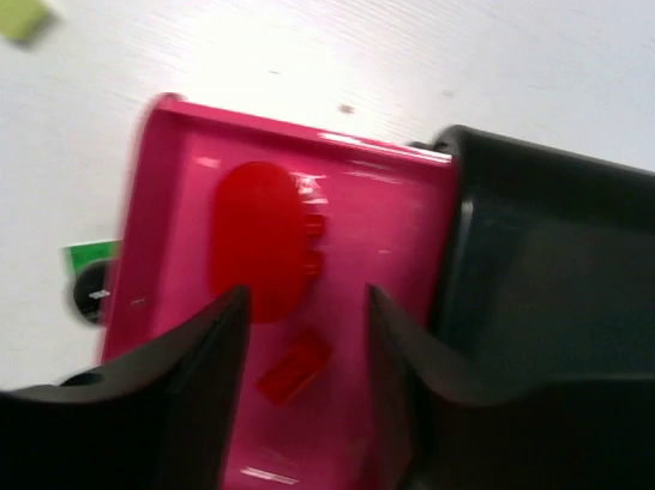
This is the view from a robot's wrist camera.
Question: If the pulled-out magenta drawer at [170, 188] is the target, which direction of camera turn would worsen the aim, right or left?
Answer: right

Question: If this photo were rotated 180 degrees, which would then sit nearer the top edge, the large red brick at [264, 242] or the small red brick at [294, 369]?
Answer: the small red brick

